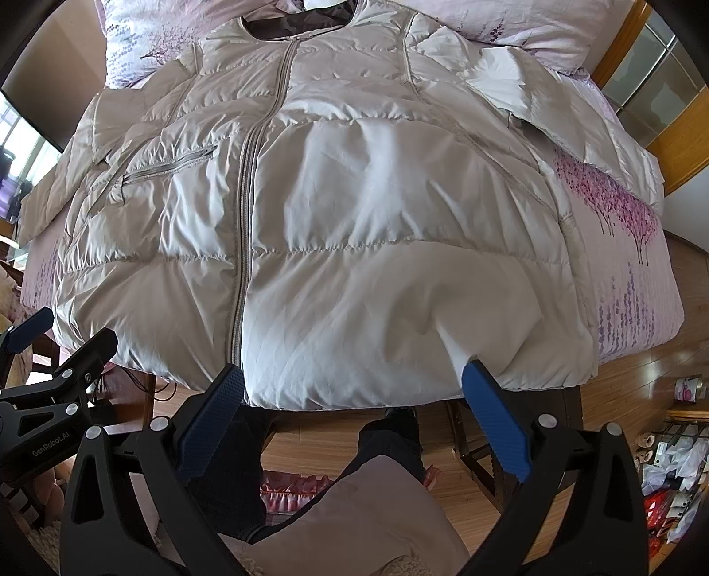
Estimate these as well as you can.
For this image, determine the depth of the surface at 397,149.
a) 306mm
b) 30mm
c) 65mm
d) 141mm
=> d
Has the surface at 254,278 got more than 60mm of space between it and the camera?
a) No
b) Yes
=> b
Which has the lower depth value, the surface at 252,388 or the surface at 493,394?
a) the surface at 252,388
b) the surface at 493,394
=> b
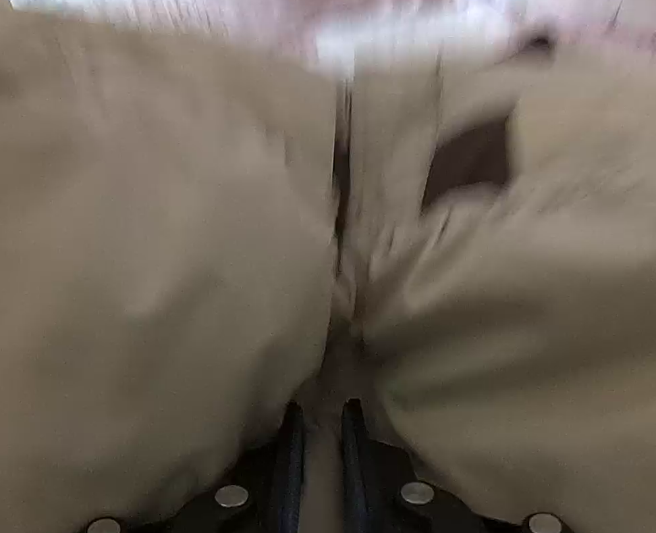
For this image, determine the depth of the surface at 255,16.
a) 255mm
b) 126mm
=> a
Has the surface at 98,504 got more than 39mm of space between it and the camera?
a) No
b) Yes
=> b
Which has the lower depth value, the surface at 196,14 or the surface at 412,484?
a) the surface at 412,484
b) the surface at 196,14
=> a
